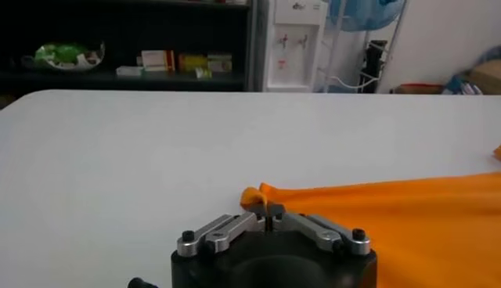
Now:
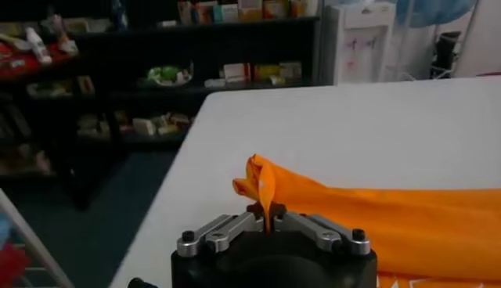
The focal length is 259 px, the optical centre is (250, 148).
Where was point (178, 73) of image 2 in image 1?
[79, 56]
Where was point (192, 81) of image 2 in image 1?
[99, 66]
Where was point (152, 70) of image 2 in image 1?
[42, 48]
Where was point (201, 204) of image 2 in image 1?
out of view
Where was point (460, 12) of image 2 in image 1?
[387, 21]
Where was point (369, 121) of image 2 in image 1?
[244, 154]
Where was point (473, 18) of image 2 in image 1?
[398, 28]
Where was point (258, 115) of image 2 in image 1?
[83, 133]
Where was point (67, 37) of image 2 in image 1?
out of view
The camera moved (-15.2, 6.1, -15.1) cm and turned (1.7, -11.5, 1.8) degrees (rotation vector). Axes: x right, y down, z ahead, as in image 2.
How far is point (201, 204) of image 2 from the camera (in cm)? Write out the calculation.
Same point in image 1: out of view, so can't triangulate
Estimated depth ≈ 30.4 cm
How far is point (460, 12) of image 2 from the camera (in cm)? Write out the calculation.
Same point in image 1: (387, 21)
Lens distortion: small
With the camera's turn undone = (387, 21) rotated by (-1.7, 11.5, -1.8) degrees = (455, 8)
Shift in x = 455 − 460 = -5 px, too small to triangulate
Estimated depth ≈ 126.7 cm
